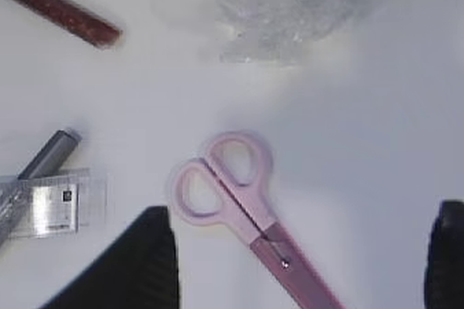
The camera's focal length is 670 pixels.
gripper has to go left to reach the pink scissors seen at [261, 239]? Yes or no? yes
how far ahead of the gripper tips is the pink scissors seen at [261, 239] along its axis 17.3 cm
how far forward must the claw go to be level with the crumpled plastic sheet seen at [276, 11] 25.3 cm
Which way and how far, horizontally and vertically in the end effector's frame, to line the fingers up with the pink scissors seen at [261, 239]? 1.5 cm left, 13.7 cm down
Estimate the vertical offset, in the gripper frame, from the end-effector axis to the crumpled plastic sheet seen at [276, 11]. 4.5 cm down
